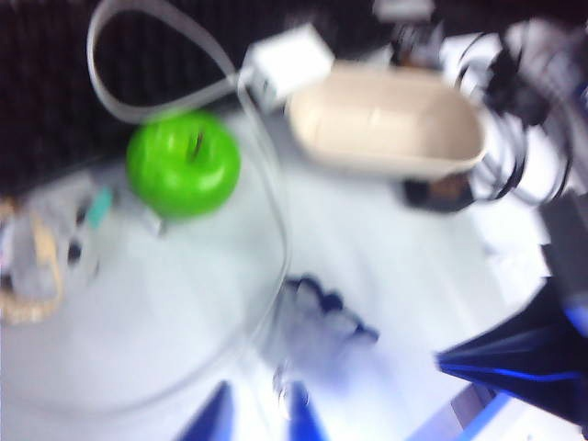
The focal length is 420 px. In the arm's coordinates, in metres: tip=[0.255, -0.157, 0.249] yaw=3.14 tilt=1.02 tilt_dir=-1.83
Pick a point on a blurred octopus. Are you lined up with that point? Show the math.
Blurred octopus: at (318, 321)
Where the gripper would land, going straight down: (152, 414)
Offset right in the image ≈ 0.124 m
Offset up in the image ≈ 0.077 m
Image right, in the arm's axes = (cos(yaw), sin(yaw)) = (cos(3.14), sin(3.14)) = (-1.000, 0.002)
Image up, in the arm's axes = (-sin(yaw), cos(yaw)) = (-0.002, -1.000)
Move = offset right × image right + offset up × image up = 0.124 × (-1.000, 0.002) + 0.077 × (-0.002, -1.000) = (-0.124, -0.077) m
New position = tip + move = (0.255, -0.157) + (-0.124, -0.077) = (0.131, -0.234) m
Distance to move = √((-0.124)² + (-0.077)²) = 0.146 m
Lined up (within 0.02 m)? 0.146 ≥ 0.02, so no
